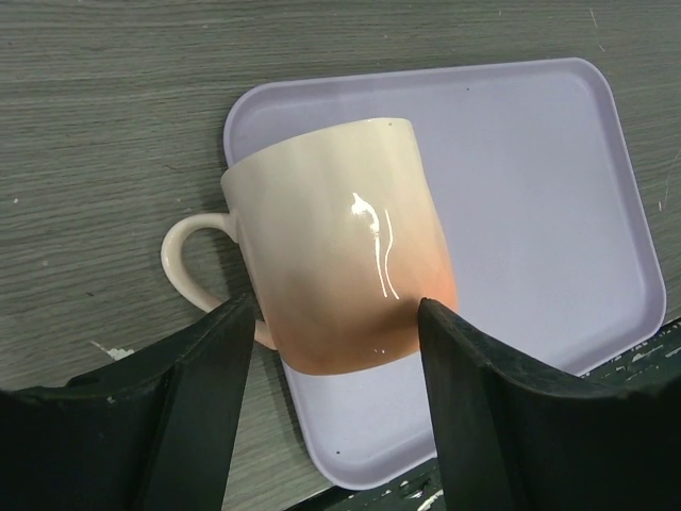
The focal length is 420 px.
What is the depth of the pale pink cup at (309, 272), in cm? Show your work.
Actual size ≈ 8.5 cm
Endpoints: (272, 145), (339, 373)
Size in pixels = √((339 - 272)² + (373 - 145)²) = 238 px
Distance from the camera = focal length · actual size / size in pixels = 420 · 8.5 / 238 = 15.0 cm
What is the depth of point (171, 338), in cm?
10.2
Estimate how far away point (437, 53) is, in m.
0.28
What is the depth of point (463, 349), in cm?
9.6
